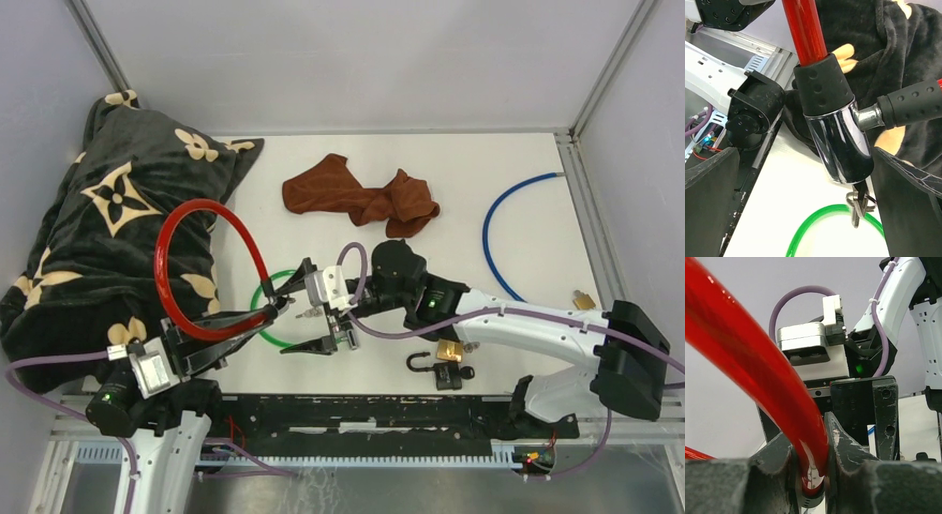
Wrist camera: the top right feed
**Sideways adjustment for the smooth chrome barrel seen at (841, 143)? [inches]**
right by 0.7 in

